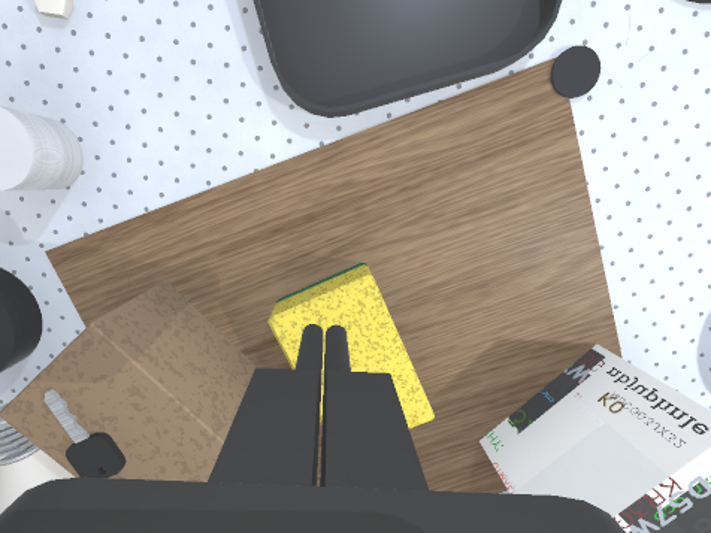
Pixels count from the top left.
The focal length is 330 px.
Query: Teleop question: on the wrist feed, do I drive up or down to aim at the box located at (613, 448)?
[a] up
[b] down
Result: b
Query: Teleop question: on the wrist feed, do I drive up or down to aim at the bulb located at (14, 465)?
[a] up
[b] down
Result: b
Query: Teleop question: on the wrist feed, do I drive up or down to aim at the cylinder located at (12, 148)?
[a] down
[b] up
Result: b
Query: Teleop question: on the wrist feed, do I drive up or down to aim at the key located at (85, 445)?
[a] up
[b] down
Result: b
